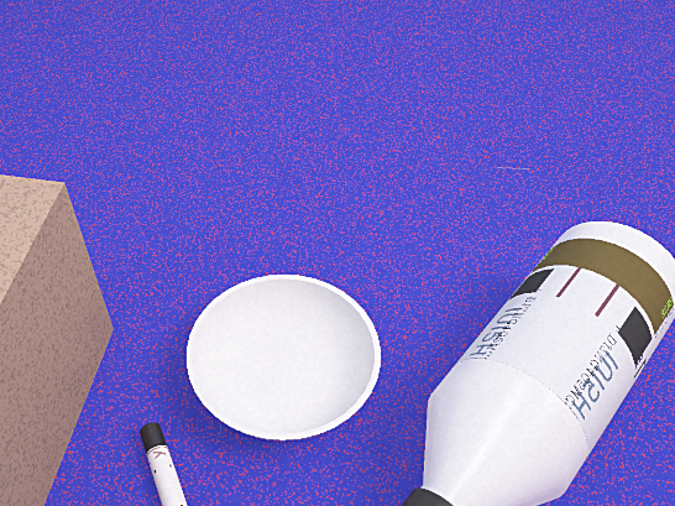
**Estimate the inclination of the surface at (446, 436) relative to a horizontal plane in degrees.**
51°

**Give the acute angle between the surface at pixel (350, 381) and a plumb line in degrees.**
49°

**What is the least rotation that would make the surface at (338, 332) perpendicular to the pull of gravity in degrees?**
41°

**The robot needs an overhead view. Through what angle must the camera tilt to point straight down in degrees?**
41°

